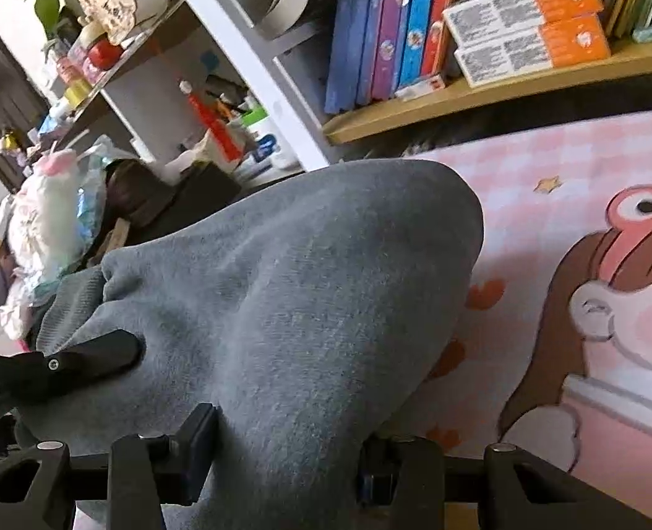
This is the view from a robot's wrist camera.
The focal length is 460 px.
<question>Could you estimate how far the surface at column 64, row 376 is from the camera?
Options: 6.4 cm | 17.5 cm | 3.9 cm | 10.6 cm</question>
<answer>17.5 cm</answer>
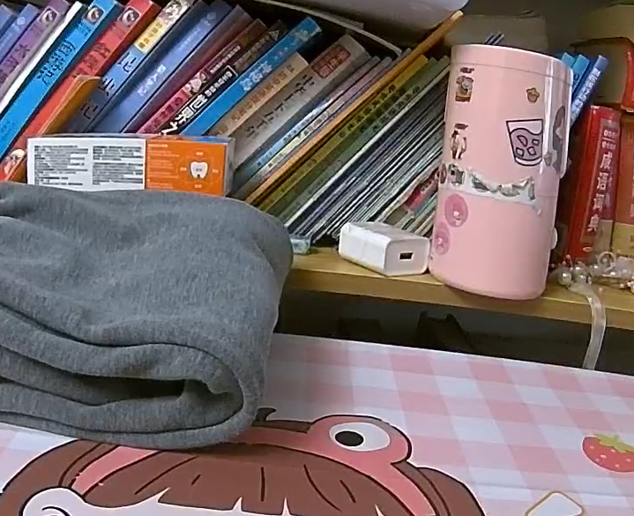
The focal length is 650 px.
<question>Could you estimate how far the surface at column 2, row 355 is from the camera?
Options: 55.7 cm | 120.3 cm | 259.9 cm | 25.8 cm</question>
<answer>25.8 cm</answer>
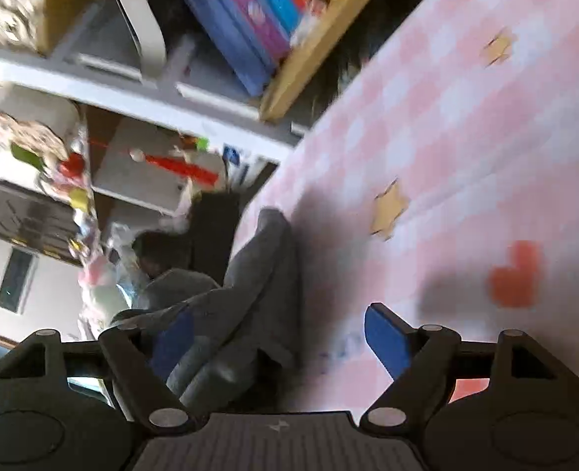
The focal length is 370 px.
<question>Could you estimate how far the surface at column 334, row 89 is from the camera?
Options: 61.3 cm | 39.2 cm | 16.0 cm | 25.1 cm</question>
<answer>39.2 cm</answer>
